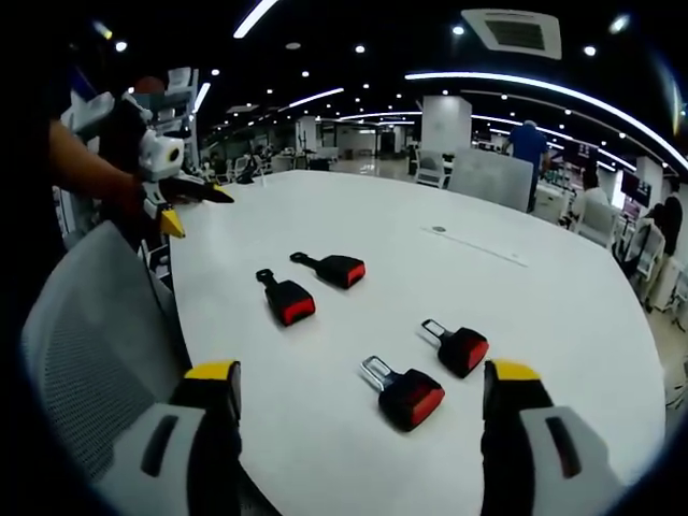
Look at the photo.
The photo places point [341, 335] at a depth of 264mm.
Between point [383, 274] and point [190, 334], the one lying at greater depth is point [383, 274].
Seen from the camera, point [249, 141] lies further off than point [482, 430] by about 5080mm.
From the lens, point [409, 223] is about 609mm away.
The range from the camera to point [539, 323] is 255mm.
